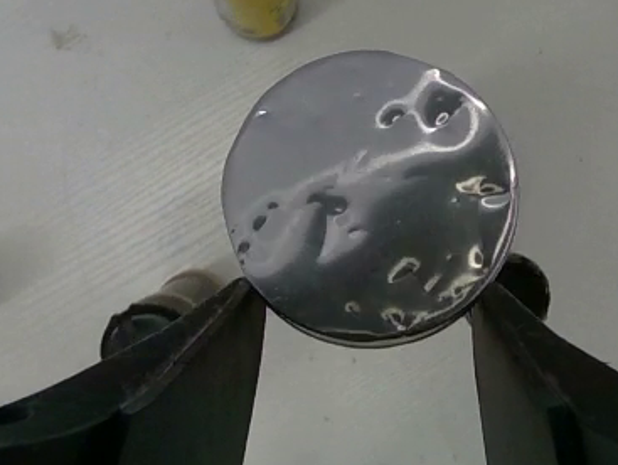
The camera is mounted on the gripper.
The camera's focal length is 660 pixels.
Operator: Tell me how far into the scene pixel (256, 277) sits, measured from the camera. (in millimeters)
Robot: 121
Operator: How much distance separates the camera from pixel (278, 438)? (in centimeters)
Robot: 40.2
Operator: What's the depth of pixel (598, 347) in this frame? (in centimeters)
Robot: 39.2
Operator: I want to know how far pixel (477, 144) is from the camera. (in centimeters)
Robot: 11.6
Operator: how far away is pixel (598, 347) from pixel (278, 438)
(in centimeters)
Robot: 20.4
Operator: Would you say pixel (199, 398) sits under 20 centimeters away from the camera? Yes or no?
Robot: yes
